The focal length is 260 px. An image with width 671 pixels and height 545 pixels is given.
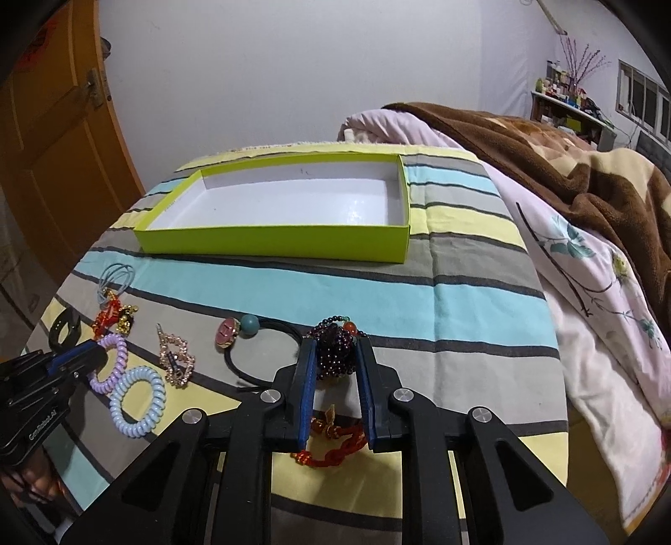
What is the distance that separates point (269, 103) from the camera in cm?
100.2

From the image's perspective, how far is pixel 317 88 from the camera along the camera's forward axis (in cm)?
100.6

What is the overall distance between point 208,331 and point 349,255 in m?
0.116

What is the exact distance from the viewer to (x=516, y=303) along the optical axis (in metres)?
0.150

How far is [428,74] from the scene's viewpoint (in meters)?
1.046

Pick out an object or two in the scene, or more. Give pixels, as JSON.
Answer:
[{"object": "dark beaded bracelet", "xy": [334, 350]}, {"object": "orange cord bracelet", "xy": [335, 440]}]

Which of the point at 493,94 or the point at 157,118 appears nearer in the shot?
the point at 157,118

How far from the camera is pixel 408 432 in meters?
0.059

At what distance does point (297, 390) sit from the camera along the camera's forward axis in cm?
7.5

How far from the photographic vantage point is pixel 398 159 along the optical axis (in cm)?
25.9

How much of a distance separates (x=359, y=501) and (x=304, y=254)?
6.66 inches

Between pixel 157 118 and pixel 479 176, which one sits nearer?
pixel 479 176

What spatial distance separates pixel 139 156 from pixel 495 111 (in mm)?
2263

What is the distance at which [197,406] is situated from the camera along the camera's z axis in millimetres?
126

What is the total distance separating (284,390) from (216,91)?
1325mm

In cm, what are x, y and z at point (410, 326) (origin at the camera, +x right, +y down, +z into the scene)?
(4.7, 2.8, 15.2)

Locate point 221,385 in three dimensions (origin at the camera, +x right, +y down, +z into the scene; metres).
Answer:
(-0.067, 0.062, 0.136)

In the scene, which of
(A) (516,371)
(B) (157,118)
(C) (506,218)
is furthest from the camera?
(B) (157,118)
